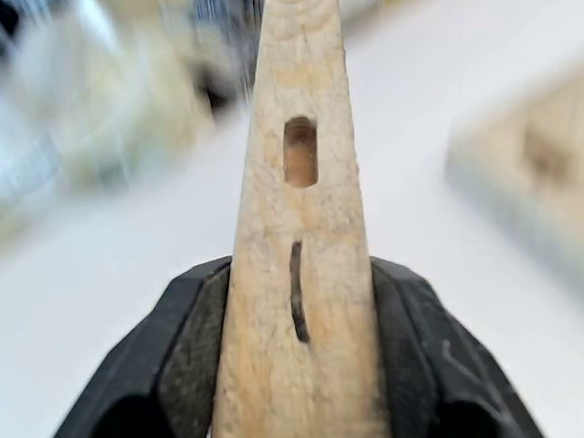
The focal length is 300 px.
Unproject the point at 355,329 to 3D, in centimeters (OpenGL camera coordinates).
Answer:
(1.6, -2.8, -7.3)

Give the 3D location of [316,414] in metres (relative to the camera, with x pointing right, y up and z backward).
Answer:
(0.005, -0.044, -0.065)

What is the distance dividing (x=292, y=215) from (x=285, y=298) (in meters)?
0.03

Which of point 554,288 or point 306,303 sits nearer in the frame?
point 306,303

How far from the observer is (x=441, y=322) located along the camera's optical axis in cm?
6.0

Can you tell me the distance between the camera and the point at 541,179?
0.625 feet

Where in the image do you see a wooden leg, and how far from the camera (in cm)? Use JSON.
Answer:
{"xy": [298, 213], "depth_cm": 9.1}

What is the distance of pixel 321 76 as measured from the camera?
0.12 meters

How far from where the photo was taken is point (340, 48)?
0.13 meters

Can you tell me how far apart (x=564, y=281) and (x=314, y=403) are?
0.18 meters

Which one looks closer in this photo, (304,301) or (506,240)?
(304,301)

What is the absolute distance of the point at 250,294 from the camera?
3.11 inches

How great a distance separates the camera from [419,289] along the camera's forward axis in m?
0.07

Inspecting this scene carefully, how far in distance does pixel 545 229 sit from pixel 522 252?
0.058 feet

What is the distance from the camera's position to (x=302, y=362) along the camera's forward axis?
70mm

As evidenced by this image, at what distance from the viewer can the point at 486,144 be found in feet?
0.75

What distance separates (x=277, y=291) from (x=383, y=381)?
0.109 feet
